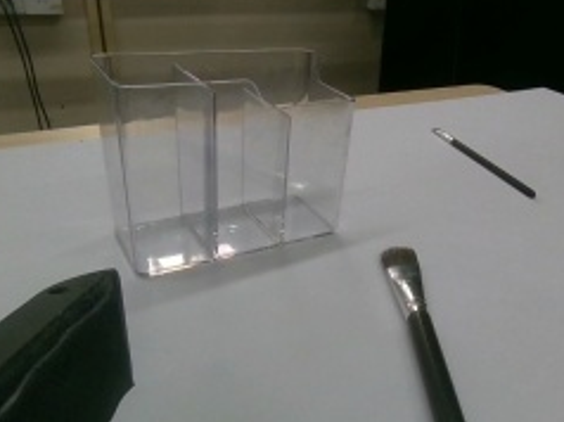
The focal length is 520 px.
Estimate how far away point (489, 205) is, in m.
0.39
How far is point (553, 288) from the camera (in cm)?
30.3
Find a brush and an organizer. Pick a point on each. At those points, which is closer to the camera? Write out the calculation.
Brush: pixel (401, 266), depth ≈ 29.5 cm
Organizer: pixel (226, 122), depth ≈ 24.8 cm
Comparison: 24.8 < 29.5
Answer: organizer
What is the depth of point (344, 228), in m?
0.34
